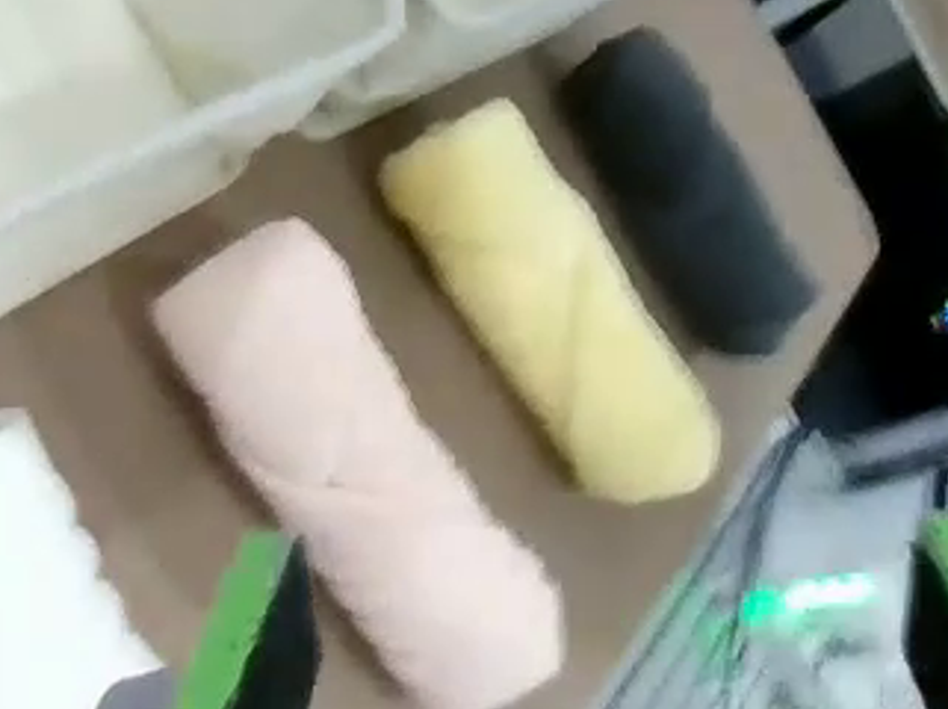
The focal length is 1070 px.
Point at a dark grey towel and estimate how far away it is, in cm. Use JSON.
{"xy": [692, 208], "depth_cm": 65.2}
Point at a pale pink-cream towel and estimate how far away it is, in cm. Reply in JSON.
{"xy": [264, 326], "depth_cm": 38.4}
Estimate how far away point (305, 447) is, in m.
0.389
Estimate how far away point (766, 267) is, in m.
0.664
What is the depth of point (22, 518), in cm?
27.7
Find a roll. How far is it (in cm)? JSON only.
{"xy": [515, 243], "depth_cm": 51.0}
